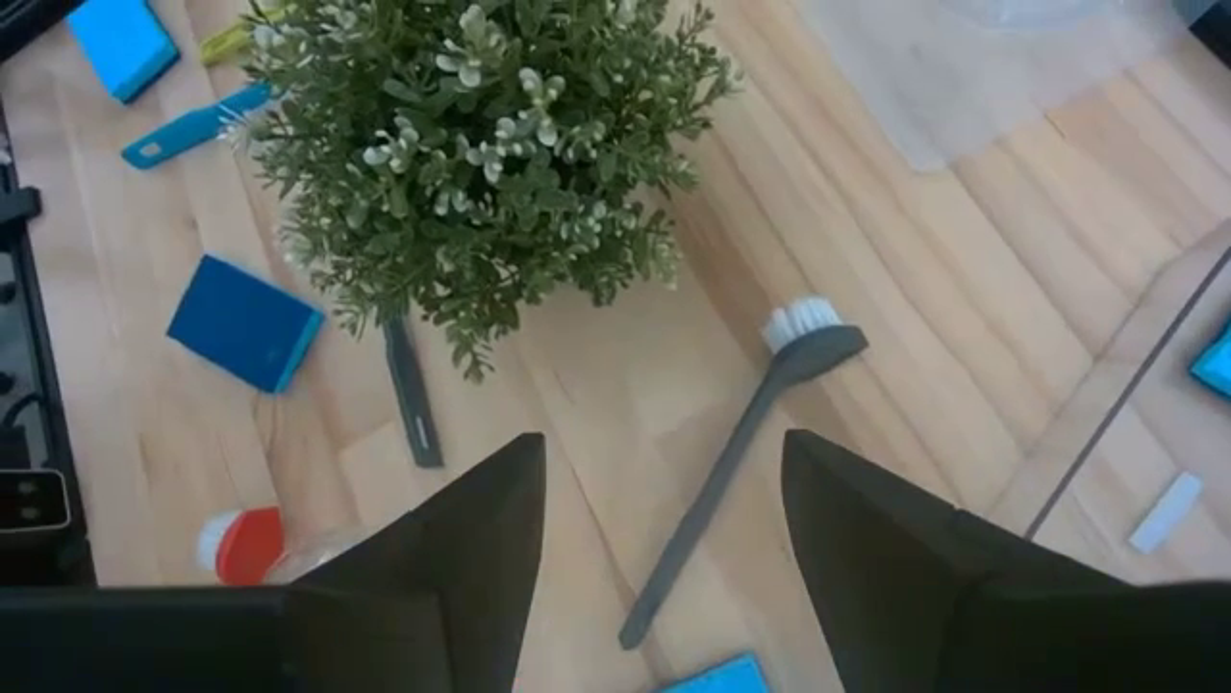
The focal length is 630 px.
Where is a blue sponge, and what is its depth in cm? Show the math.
Position in the image: (241, 320)
Edges: (222, 367), (266, 283)
Size in pixels = √((266 − 222)² + (367 − 283)²) = 95 px
Real size ≈ 6.2 cm
Depth = focal length × real size ÷ size in pixels = 630 × 6.2 ÷ 95 = 41.1 cm
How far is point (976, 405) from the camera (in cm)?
30.5
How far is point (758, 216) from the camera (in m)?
0.352
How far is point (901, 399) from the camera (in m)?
0.314
